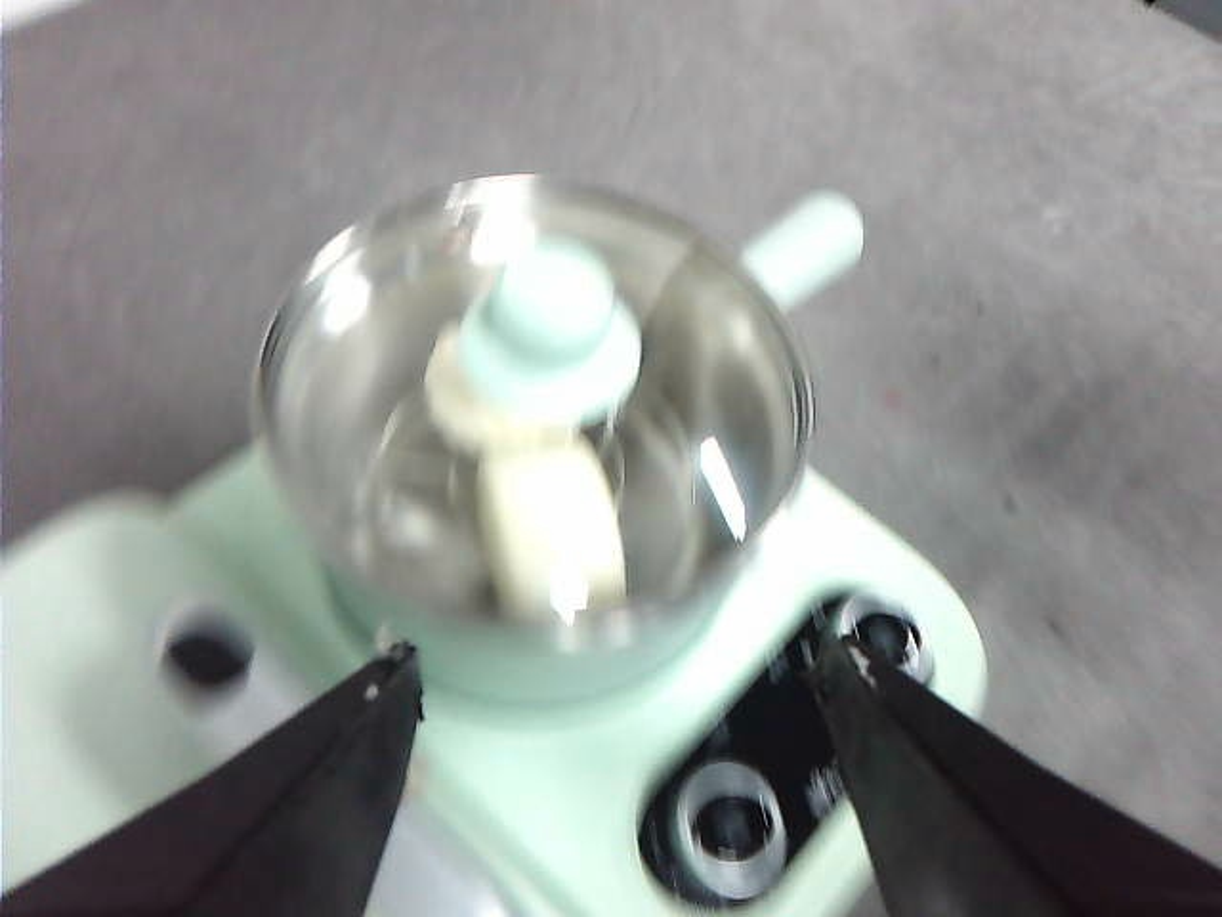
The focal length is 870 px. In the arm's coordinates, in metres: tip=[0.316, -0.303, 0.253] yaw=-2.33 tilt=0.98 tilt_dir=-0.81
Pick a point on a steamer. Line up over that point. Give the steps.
Steamer: pixel (575, 669)
Spot straight below the gripper: (588, 859)
Offset right in the picture ≈ -0.007 m
Offset up in the picture ≈ 0.035 m
Picture right, in the arm's axes = (cos(yaw), sin(yaw)) = (cos(-2.33), sin(-2.33)) = (-0.688, -0.725)
Picture up, in the arm's axes = (-sin(yaw), cos(yaw)) = (0.725, -0.688)
Move = offset right · picture right + offset up · picture up = -0.007 · (-0.688, -0.725) + 0.035 · (0.725, -0.688) = (0.030, -0.019) m
Goal = tip + move = (0.316, -0.303) + (0.030, -0.019) = (0.346, -0.322) m
Distance to move = √(0.030² + (-0.019)²) = 0.036 m
Lined up before moving (within 0.02 m)? 0.036 ≥ 0.02, so no
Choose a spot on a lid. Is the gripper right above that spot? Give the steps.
Lid: pixel (556, 526)
Spot straight below the gripper: (588, 859)
Offset right in the picture ≈ -0.013 m
Offset up in the picture ≈ 0.076 m
Picture right, in the arm's axes = (cos(yaw), sin(yaw)) = (cos(-2.33), sin(-2.33)) = (-0.688, -0.725)
Picture up, in the arm's axes = (-sin(yaw), cos(yaw)) = (0.725, -0.688)
Move = offset right · picture right + offset up · picture up = -0.013 · (-0.688, -0.725) + 0.076 · (0.725, -0.688) = (0.064, -0.043) m
Goal = tip + move = (0.316, -0.303) + (0.064, -0.043) = (0.380, -0.346) m
Distance to move = √(0.064² + (-0.043)²) = 0.077 m
Lined up (within 0.02 m)? 0.077 ≥ 0.02, so no
